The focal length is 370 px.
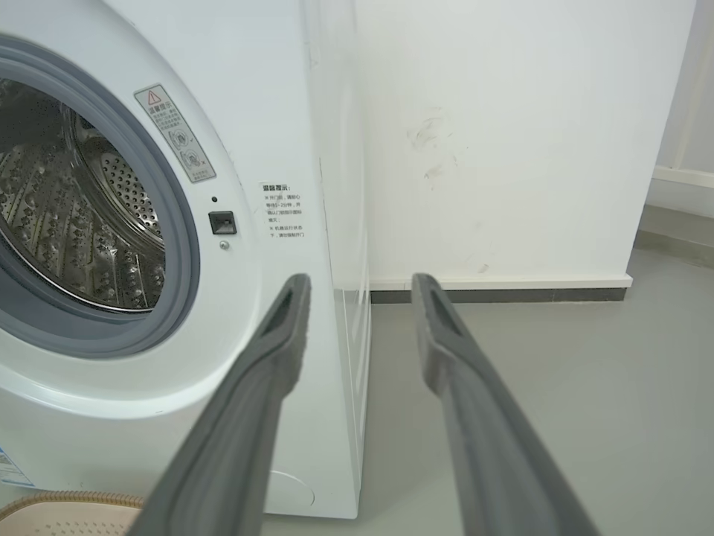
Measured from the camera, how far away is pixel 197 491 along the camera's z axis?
61 millimetres

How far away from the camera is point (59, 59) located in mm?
284

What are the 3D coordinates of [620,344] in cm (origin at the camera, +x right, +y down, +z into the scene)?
(62.2, 18.0, 85.3)

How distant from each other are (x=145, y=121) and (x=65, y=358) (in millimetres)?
338

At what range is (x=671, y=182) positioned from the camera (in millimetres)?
1320

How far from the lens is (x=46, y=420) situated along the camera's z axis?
19.06 inches

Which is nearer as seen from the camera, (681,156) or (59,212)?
(59,212)

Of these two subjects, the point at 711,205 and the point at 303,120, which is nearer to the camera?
the point at 303,120

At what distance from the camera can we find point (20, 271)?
48.1 centimetres

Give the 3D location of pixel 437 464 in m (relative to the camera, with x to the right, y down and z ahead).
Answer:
(0.140, 0.341, 0.636)

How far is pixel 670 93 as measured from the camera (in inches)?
29.91

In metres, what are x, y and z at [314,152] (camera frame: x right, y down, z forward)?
(-0.033, -0.091, 0.287)

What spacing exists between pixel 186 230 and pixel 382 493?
0.519 m

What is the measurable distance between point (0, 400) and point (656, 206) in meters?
1.921

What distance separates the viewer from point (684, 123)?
119.1 centimetres

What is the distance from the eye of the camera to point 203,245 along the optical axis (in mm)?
357

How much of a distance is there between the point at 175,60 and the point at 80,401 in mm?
455

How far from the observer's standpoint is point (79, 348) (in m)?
0.438

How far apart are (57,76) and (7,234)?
0.323m

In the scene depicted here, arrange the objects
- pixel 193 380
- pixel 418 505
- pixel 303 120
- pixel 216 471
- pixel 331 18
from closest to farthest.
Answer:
pixel 216 471 → pixel 303 120 → pixel 331 18 → pixel 193 380 → pixel 418 505

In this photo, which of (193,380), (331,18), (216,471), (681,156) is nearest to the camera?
(216,471)

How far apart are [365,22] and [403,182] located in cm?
35.1

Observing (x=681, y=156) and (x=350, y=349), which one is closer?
(x=350, y=349)
